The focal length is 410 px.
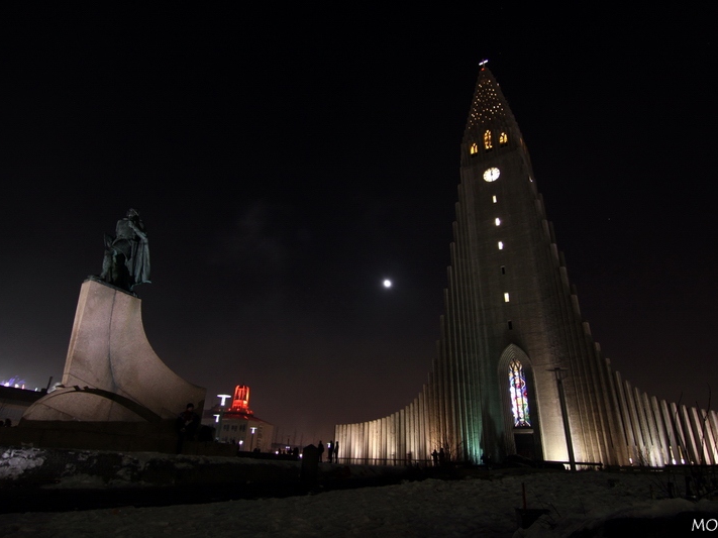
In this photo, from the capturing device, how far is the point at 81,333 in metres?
10.5

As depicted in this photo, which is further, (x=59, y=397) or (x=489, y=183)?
(x=489, y=183)

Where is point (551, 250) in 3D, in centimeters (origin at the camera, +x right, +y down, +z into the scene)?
(1429, -134, 3052)

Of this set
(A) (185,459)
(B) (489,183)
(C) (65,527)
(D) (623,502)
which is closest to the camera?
(C) (65,527)

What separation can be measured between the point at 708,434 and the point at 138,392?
32.3 metres

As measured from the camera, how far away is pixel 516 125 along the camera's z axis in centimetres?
4210

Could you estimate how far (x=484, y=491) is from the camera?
9.00 m

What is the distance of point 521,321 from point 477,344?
3.74 meters

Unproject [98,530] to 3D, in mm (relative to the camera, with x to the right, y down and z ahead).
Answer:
(-2743, 2758, 4351)

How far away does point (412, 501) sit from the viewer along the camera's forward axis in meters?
7.43

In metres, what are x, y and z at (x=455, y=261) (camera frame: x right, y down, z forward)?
(8.22, -0.60, 34.85)

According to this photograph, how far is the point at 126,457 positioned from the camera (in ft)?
26.4

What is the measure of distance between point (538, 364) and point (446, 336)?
22.2 feet

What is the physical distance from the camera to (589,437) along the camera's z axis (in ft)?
82.0

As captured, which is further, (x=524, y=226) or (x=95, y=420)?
(x=524, y=226)

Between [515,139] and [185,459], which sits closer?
[185,459]

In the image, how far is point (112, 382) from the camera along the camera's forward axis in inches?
426

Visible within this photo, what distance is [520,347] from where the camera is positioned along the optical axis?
30.4m

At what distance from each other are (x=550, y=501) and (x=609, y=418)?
2106 cm

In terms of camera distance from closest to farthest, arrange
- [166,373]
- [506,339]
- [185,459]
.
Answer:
[185,459] < [166,373] < [506,339]

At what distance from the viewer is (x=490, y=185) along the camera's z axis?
37253 mm

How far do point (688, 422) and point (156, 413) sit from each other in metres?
30.7

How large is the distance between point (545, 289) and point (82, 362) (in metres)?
28.9
